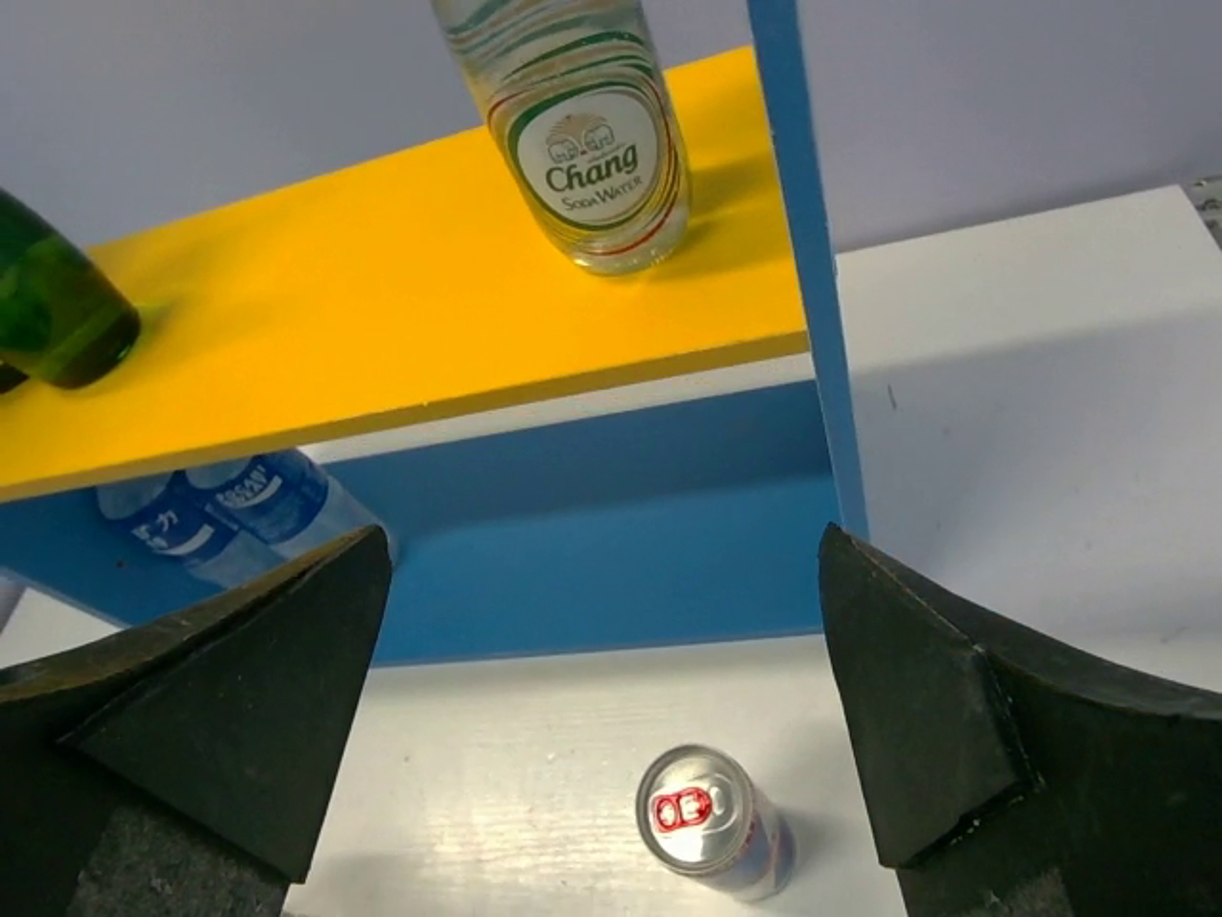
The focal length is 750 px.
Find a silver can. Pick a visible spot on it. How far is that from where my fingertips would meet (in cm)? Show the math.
Where the fingertips would meet: at (599, 548), depth ~ 14.9 cm
Silver can: at (707, 822), depth ~ 31.2 cm
Ahead = object depth - fingertip depth = 31.2 - 14.9 = 16.3 cm
Right of the fingertips ~ 3.9 cm
Down from the fingertips ~ 13.5 cm
Distance = sqrt(ahead**2 + right**2 + down**2) = sqrt(16.3**2 + 3.9**2 + 13.5**2) = 21.5 cm
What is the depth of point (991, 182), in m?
0.601
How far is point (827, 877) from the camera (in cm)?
40.0
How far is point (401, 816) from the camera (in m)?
0.495
